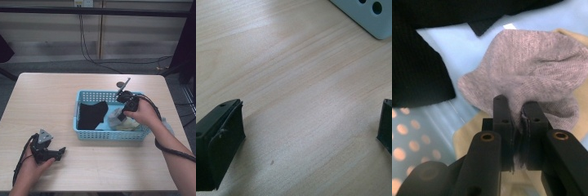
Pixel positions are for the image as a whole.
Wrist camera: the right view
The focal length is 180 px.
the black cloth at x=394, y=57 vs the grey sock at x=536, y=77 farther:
the black cloth
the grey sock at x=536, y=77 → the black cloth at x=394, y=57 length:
11.7 cm
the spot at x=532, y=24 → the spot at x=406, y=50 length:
10.9 cm
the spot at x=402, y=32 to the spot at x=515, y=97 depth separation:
5.2 cm
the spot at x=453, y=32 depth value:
16.0 cm
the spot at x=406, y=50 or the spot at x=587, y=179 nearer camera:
the spot at x=587, y=179
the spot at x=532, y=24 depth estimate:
14.9 cm
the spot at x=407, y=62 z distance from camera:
14.9 cm
